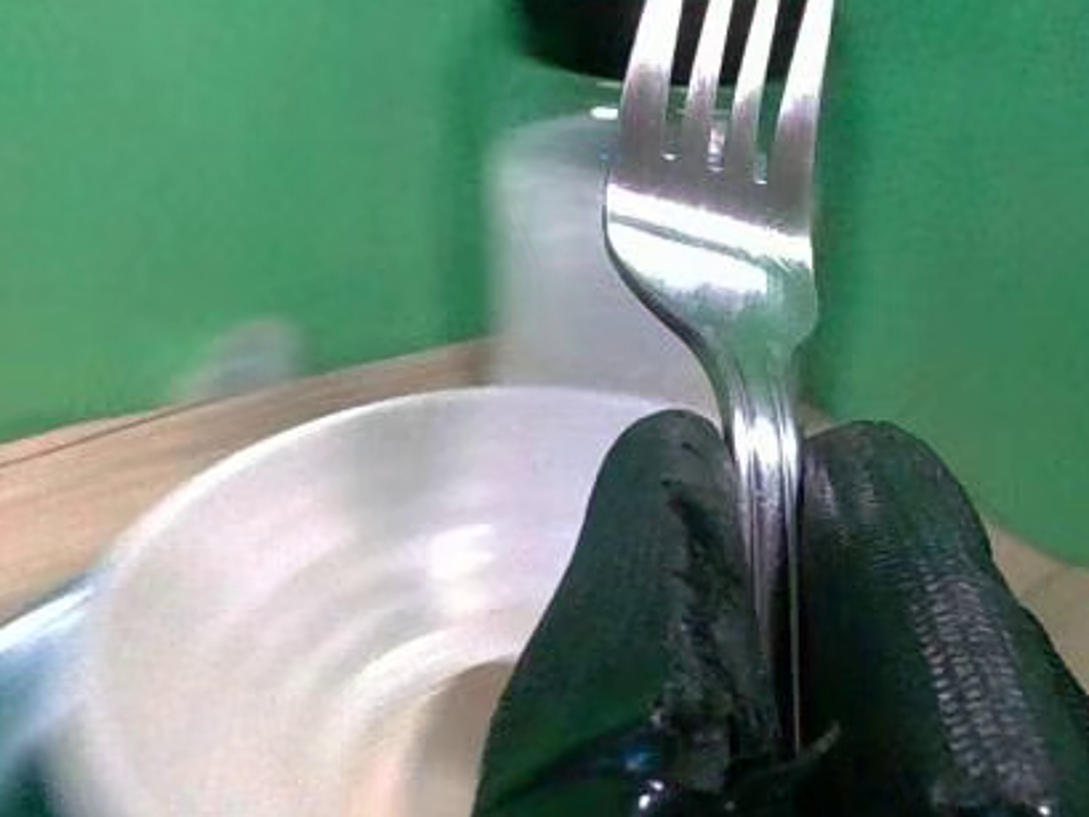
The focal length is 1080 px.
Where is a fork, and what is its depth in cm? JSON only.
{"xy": [709, 238], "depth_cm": 11.6}
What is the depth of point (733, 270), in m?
0.114
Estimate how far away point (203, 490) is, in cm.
23.2
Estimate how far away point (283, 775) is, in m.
0.214
